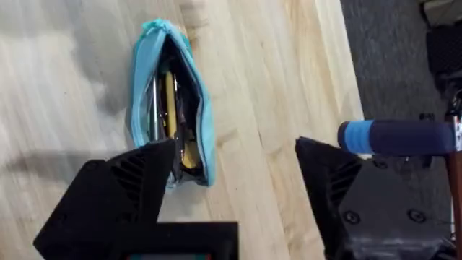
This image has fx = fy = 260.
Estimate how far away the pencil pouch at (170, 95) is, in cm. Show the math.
Real size ≈ 21.0 cm
Endpoints: (167, 21), (174, 186)
Apparent size = √((174 − 167)² + (186 − 21)²) = 165 px
Distance from the camera = focal length × real size / apparent size = 260 × 21.0 / 165 = 33.1 cm
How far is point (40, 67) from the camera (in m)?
0.325
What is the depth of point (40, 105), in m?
0.323
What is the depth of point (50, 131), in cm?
32.8
